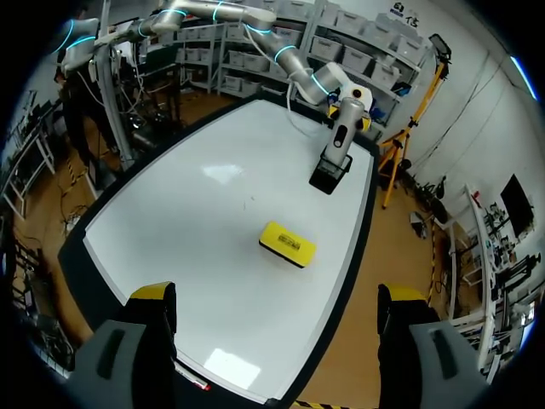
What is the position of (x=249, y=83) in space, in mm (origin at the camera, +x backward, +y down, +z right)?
(-1975, -1694, -379)

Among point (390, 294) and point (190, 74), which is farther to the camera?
point (190, 74)

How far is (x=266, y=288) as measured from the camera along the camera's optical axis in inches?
12.40

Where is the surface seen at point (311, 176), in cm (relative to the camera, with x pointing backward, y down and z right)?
(-48.7, -8.8, 9.4)

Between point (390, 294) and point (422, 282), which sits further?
point (422, 282)

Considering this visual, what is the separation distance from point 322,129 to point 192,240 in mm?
641

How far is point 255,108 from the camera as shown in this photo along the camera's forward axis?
674 millimetres

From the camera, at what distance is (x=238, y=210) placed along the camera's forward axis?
395 millimetres

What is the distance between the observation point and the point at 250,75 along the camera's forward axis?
1.997m

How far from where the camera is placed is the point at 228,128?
561mm

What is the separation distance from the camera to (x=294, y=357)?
0.805 ft

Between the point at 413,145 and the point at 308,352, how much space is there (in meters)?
2.575

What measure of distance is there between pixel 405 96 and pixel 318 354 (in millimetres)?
2473

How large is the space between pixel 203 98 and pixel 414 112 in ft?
9.540

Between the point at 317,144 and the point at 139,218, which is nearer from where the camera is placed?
the point at 139,218

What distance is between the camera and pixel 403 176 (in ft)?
6.837

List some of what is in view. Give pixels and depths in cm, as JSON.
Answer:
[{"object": "eraser", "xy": [287, 244], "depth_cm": 34.7}, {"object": "holder", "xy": [328, 176], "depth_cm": 44.5}]

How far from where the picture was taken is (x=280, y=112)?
696 mm
